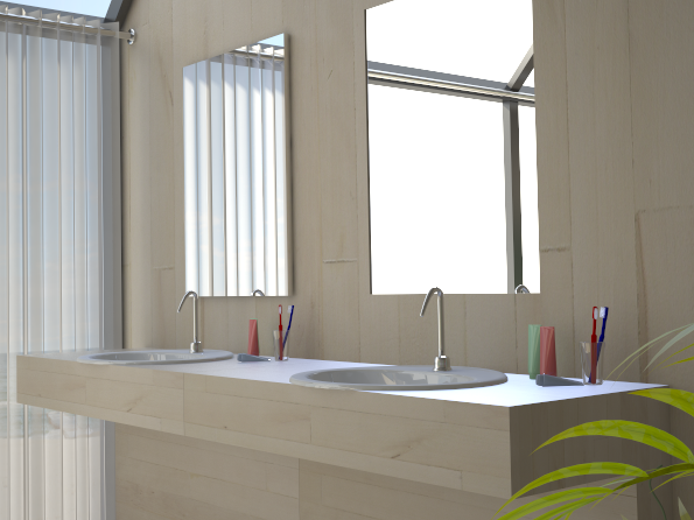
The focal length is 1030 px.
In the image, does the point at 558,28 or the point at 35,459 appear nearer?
the point at 558,28

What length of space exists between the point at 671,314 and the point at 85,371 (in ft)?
6.31

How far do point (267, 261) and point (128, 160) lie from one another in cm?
112

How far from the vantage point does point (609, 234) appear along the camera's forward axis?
243 cm

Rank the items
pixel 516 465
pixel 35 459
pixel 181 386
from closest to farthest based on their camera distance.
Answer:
pixel 516 465
pixel 181 386
pixel 35 459

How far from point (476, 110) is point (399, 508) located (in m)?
1.09

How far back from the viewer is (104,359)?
3605 mm

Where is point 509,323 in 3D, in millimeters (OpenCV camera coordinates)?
(419, 164, 2675)

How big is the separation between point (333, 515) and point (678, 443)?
7.94ft

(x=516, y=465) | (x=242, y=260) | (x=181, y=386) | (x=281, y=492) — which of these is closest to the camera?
(x=516, y=465)

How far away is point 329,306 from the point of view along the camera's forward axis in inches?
128

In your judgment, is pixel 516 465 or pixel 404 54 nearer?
pixel 516 465

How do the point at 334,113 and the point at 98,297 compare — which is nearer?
the point at 334,113

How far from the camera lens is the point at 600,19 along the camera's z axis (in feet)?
8.05

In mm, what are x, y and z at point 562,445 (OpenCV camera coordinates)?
(431, 371, 2071)

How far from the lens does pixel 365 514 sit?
2.91 meters

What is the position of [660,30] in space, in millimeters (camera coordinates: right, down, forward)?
(708, -518, 2324)

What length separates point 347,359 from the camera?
3182 mm

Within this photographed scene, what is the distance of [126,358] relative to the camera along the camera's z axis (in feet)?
12.0

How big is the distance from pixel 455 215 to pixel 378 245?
1.08 feet

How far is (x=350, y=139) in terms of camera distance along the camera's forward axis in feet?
10.4

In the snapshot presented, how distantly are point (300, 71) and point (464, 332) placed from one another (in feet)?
3.61

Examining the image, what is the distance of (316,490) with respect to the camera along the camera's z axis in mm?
3080
